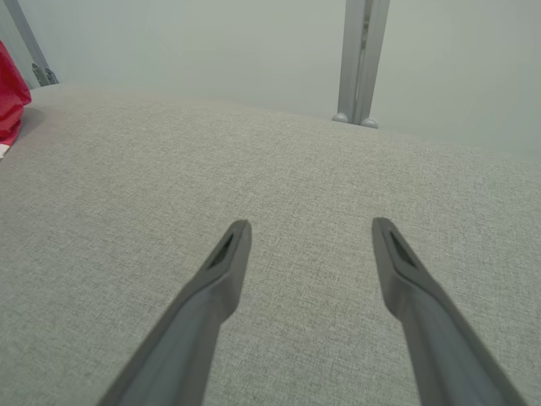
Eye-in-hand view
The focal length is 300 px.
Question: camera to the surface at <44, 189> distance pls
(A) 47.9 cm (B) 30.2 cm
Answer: (B) 30.2 cm

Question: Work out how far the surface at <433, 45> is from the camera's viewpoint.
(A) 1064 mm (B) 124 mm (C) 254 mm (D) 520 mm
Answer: (D) 520 mm

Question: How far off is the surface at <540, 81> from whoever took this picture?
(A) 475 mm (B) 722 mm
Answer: (A) 475 mm

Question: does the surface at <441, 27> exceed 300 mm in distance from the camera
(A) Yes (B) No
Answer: (A) Yes

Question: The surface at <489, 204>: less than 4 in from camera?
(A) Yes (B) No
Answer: (B) No

